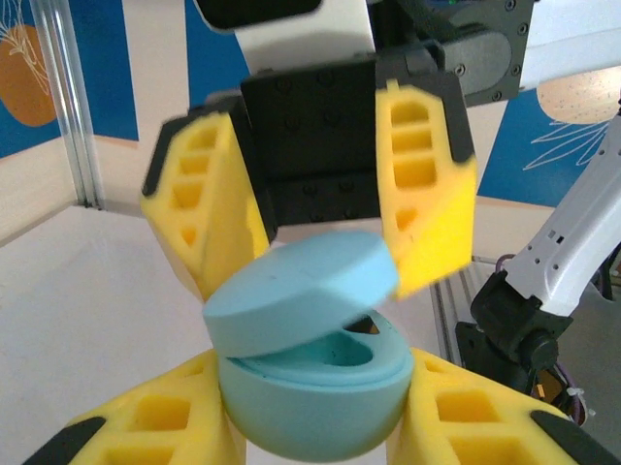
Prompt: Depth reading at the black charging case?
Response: I don't see the black charging case anywhere in the frame.

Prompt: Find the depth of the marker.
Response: I can't tell, because I don't see any marker.

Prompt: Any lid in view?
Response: yep

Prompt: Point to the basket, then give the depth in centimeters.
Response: This photo doesn't show any basket.

